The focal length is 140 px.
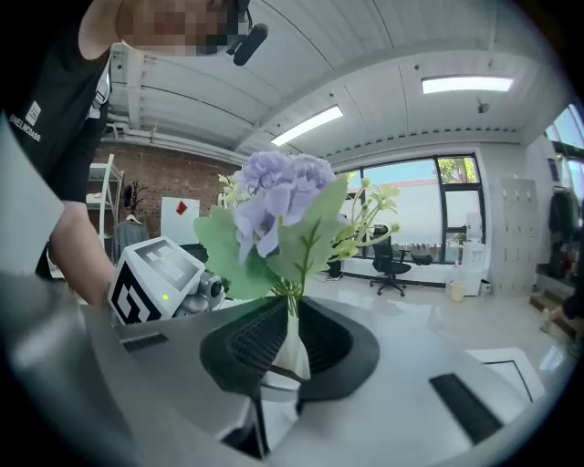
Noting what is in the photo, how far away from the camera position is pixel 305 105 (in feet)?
5.14

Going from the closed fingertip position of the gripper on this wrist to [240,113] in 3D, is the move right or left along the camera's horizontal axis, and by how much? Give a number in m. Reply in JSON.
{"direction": "left", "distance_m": 0.804}

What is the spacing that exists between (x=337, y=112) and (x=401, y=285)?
2.89 metres

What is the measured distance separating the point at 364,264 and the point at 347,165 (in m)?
2.27

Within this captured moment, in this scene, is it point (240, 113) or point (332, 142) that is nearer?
point (240, 113)

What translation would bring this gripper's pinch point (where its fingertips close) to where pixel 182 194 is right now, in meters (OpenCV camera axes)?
(-1.968, -0.690, 1.925)

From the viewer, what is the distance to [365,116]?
1.66 metres

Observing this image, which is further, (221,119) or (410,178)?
(410,178)

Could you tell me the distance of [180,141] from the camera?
5.211 feet

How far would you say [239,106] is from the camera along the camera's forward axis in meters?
1.50

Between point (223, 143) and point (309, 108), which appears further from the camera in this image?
point (223, 143)

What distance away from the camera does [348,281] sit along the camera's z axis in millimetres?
2485

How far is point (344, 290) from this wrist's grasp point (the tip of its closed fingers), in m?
2.40

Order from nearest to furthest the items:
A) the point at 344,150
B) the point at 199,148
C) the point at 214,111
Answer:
the point at 214,111 < the point at 199,148 < the point at 344,150

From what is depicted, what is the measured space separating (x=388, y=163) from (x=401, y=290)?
2546 millimetres

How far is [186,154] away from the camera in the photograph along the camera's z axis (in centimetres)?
199.0

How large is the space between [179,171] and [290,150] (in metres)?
2.31

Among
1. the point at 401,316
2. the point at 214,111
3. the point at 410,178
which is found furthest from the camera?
the point at 410,178

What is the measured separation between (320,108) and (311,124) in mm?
405

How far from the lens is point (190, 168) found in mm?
2081

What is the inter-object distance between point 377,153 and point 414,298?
2795 mm

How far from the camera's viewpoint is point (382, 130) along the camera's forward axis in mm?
1918

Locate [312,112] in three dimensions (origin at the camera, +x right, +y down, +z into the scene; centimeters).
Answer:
(29.3, -179.7, 170.9)

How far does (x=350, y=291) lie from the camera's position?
81.48 inches

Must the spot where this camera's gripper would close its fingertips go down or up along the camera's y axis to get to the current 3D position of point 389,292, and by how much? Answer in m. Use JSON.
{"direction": "down", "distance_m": 0.966}

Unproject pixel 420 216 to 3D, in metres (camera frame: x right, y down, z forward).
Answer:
(2.512, -0.270, 2.143)

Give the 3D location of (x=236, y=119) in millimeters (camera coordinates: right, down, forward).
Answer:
(-898, -1756, 1746)
